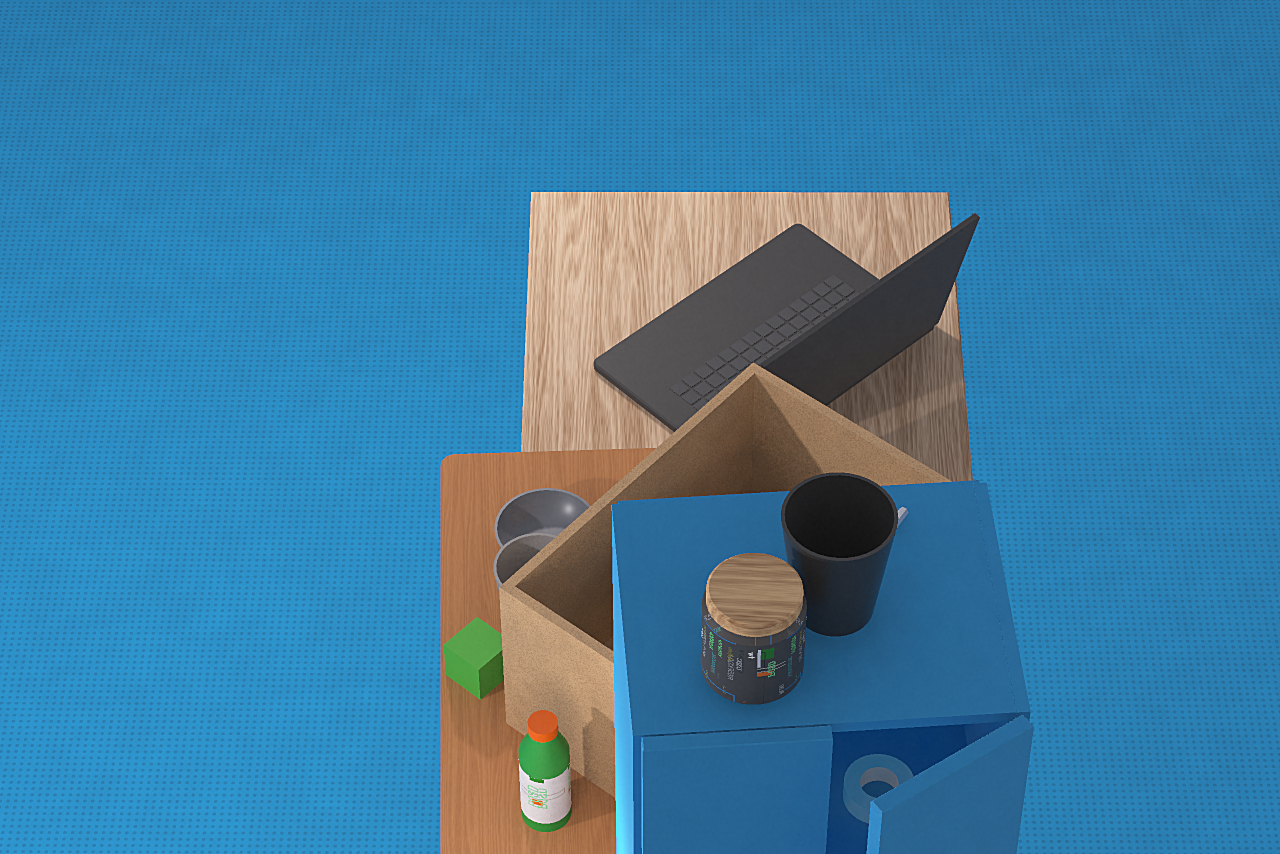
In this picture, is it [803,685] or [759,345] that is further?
[759,345]

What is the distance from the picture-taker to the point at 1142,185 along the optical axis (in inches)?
208.60

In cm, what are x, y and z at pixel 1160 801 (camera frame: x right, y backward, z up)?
(69.8, -448.9, -50.2)

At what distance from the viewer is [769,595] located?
2.513 meters

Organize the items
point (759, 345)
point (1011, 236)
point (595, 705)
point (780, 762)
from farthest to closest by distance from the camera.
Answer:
1. point (1011, 236)
2. point (759, 345)
3. point (595, 705)
4. point (780, 762)

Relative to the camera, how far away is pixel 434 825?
4.466 meters

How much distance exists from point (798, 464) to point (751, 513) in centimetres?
85.4

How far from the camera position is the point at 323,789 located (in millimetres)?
4507

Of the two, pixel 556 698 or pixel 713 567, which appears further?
pixel 556 698

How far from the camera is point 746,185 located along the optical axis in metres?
5.301

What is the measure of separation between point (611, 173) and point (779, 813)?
2.806 meters

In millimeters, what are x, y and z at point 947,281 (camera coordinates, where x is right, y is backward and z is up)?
(345, -3757, 163)

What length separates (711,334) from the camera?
3.828 metres

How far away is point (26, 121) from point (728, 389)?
2.253m

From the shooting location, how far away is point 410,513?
4.839 metres

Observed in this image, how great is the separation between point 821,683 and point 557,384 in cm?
126.1

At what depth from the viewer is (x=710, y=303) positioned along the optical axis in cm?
386.2
